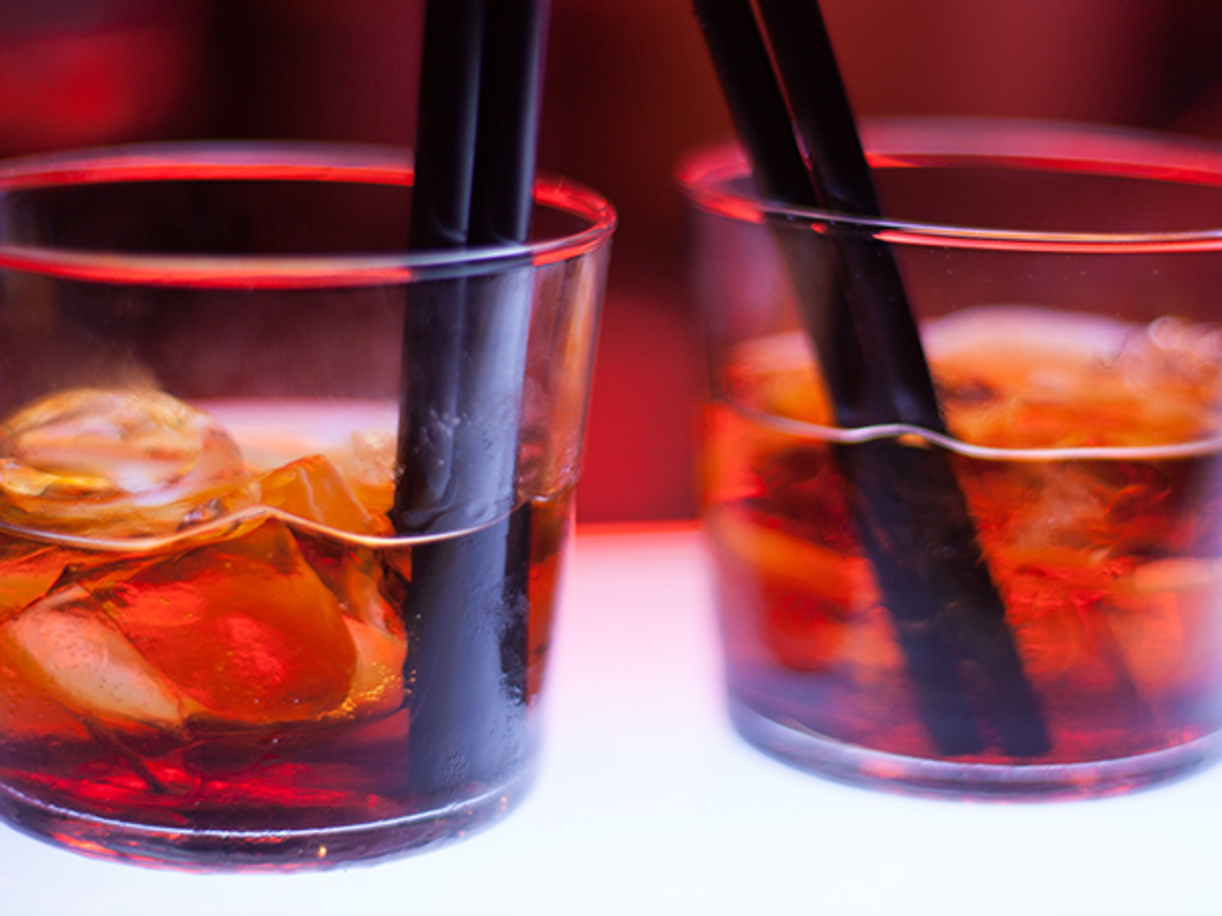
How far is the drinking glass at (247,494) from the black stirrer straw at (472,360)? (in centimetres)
3.1cm

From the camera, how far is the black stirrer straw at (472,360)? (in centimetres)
32.6cm

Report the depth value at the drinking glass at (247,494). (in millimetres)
326mm

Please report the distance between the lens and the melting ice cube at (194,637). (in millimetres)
323mm

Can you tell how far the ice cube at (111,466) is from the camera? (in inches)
12.9in

